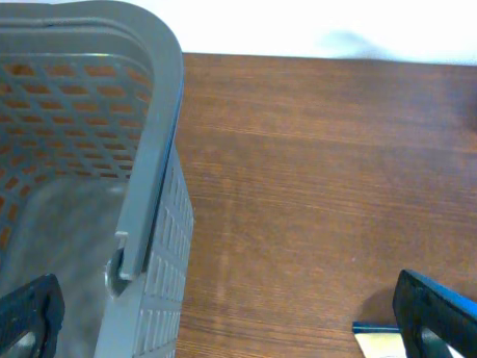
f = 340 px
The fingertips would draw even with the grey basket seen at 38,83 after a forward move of 0.249 m.
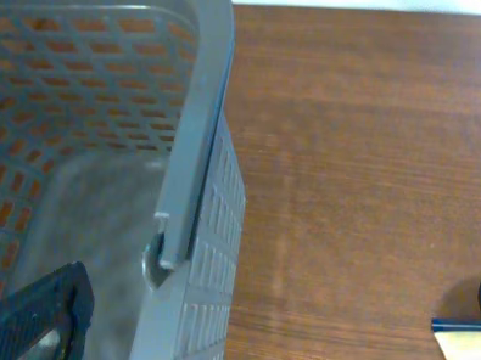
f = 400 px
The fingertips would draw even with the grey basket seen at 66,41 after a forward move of 0.254 m.
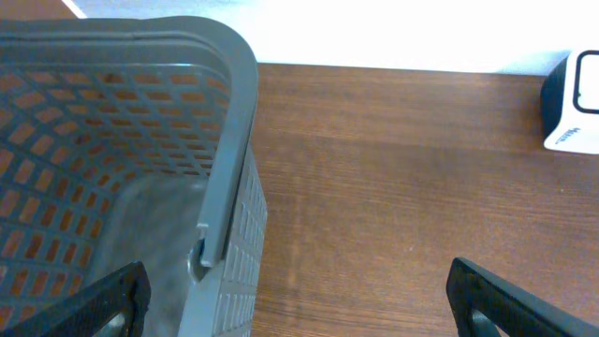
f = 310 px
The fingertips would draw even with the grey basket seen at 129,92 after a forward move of 0.261 m.
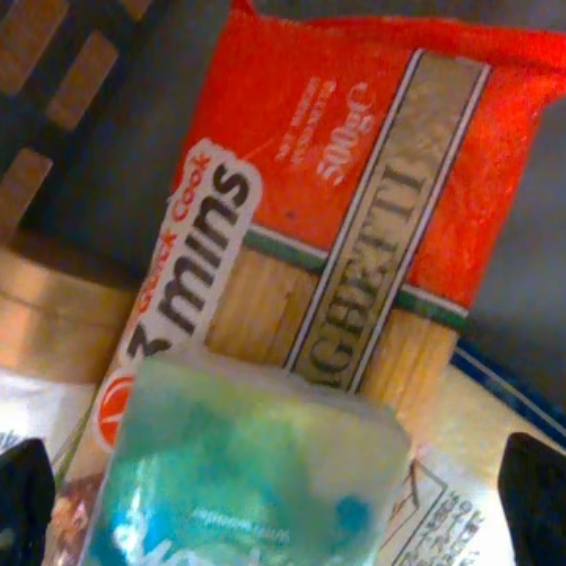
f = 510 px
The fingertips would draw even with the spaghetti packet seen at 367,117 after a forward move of 0.043 m.
